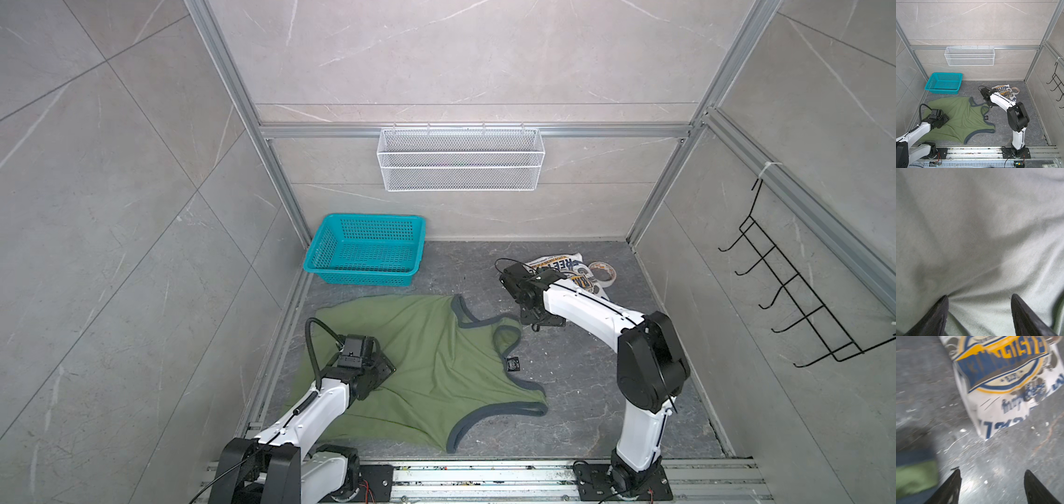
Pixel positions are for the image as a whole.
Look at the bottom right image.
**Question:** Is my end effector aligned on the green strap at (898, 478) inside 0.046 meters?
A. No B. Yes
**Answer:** A. No

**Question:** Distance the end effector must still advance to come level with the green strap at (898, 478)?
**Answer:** 0.8 centimeters

